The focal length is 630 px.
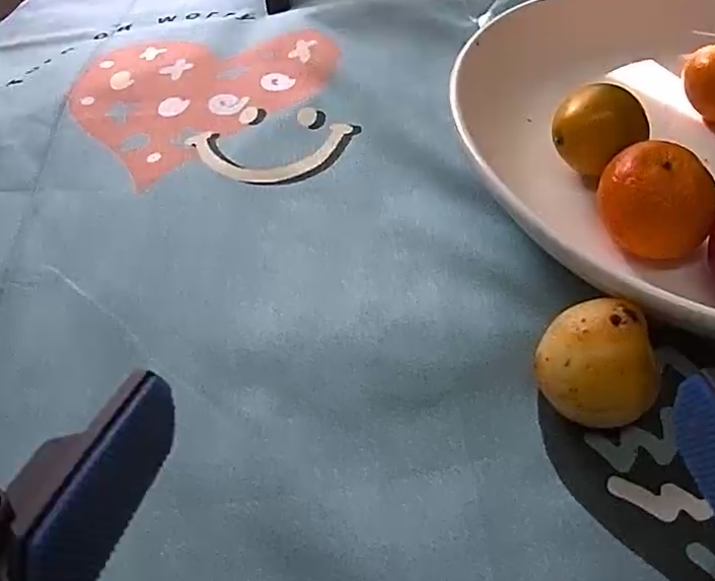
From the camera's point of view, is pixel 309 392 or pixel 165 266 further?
pixel 165 266

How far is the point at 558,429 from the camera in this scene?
0.183 m

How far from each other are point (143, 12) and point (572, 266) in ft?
1.216

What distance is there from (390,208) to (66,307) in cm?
13.7

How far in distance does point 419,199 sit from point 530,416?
0.106 m

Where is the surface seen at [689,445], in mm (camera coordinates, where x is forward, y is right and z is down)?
(104, 61, 32)

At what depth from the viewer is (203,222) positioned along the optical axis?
252 mm

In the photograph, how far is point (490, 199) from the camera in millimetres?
248

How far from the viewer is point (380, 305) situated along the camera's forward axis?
219 mm

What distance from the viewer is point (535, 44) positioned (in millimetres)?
292

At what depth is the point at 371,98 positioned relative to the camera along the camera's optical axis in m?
0.305

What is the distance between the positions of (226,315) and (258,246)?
35 millimetres

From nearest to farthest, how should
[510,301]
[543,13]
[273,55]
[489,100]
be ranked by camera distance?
[510,301] < [489,100] < [543,13] < [273,55]

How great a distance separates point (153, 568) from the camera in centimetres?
16.3

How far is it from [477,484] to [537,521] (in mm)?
21

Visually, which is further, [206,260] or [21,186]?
[21,186]

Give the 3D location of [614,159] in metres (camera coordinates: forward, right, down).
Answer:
(0.206, 0.091, -0.045)

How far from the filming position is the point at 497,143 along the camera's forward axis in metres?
0.248

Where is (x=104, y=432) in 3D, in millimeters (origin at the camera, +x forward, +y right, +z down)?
(95, -42, 24)

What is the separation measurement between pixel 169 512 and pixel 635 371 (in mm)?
141

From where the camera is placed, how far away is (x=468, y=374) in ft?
0.648

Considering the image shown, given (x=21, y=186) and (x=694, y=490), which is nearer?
(x=694, y=490)

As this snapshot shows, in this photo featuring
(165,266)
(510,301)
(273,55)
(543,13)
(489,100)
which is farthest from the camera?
(273,55)
